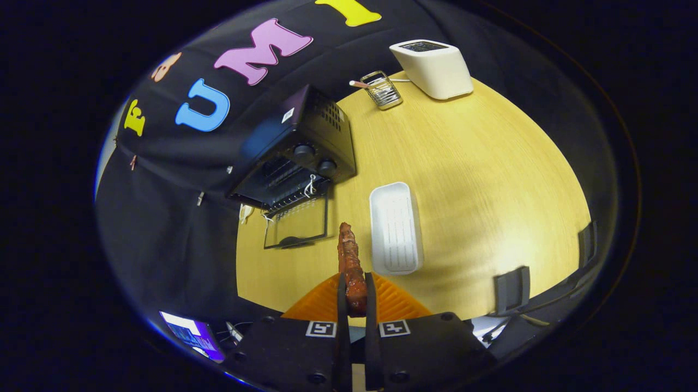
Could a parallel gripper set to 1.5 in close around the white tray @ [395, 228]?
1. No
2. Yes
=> 1. No
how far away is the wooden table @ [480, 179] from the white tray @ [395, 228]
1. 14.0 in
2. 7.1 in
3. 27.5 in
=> 2. 7.1 in
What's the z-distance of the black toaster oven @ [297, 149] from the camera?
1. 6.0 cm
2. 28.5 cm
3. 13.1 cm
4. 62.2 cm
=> 2. 28.5 cm
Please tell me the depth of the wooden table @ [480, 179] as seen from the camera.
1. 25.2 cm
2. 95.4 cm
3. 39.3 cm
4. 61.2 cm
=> 1. 25.2 cm
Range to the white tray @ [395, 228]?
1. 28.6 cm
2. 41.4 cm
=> 1. 28.6 cm
